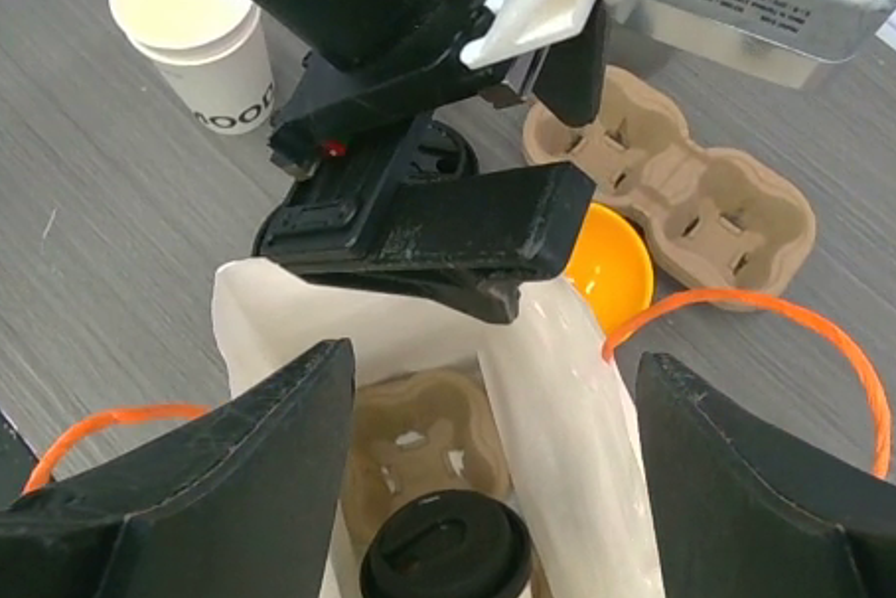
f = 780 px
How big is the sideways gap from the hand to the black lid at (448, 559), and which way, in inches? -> It's 1.0 inches left.
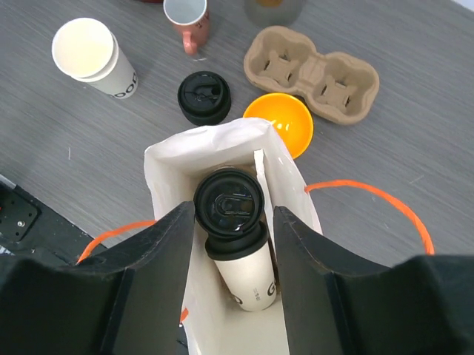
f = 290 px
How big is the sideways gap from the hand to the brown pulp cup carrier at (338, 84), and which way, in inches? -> It's 6.8 inches right.
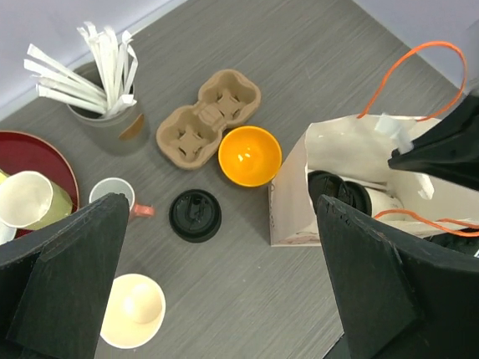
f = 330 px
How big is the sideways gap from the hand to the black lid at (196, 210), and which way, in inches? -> It's 2.0 inches left.
